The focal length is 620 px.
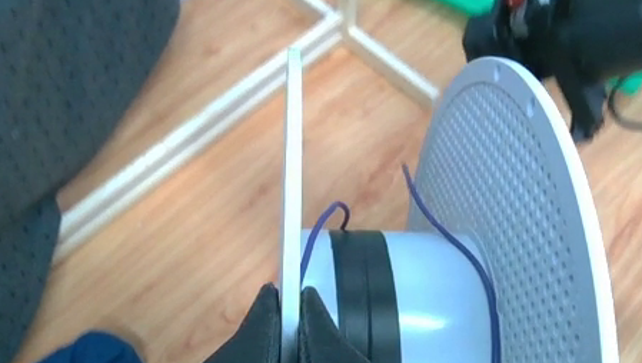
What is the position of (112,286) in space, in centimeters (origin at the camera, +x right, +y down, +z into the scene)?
(-19.7, 9.9, 56.8)

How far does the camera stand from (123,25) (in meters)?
0.562

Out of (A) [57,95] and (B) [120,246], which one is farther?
(B) [120,246]

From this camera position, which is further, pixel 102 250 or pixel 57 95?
pixel 102 250

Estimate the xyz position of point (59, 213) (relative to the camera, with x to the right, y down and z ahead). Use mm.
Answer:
(-241, 30, 555)

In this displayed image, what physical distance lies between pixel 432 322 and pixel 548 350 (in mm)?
35

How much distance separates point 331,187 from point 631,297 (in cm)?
29.2

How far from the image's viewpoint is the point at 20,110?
1.345 feet

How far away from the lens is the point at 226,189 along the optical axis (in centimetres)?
61.9

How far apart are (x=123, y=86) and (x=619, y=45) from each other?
44.4 centimetres

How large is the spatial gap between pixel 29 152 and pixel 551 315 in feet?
1.299

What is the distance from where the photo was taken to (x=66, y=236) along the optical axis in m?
0.563

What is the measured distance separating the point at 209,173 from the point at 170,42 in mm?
185

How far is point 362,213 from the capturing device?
60.4cm

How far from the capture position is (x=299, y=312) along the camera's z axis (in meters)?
0.116

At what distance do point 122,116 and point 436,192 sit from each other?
45.1 centimetres

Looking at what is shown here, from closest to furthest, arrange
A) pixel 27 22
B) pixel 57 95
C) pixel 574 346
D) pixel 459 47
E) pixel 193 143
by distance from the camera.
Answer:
pixel 574 346 < pixel 27 22 < pixel 57 95 < pixel 193 143 < pixel 459 47

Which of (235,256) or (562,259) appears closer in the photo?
(562,259)

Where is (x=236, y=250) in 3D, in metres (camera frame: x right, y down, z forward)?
(-0.082, 0.067, 0.585)

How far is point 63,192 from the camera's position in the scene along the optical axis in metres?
0.604

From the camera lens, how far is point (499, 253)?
17.2 cm

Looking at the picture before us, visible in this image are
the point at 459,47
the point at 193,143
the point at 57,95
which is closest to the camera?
the point at 57,95

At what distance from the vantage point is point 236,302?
1.839ft
